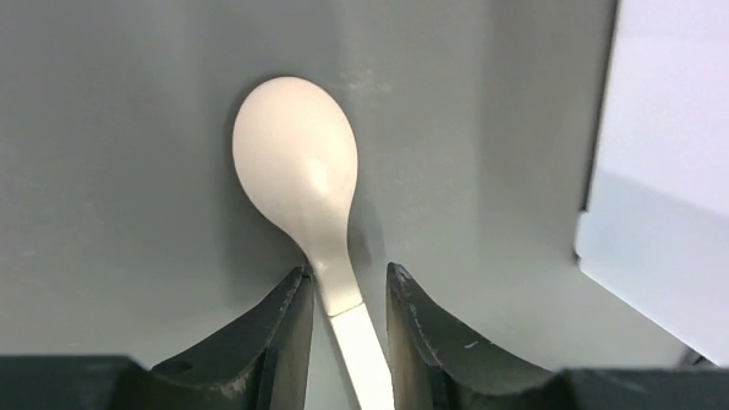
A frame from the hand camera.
Aligning the TCP with the white spoon requires a shift to the left.
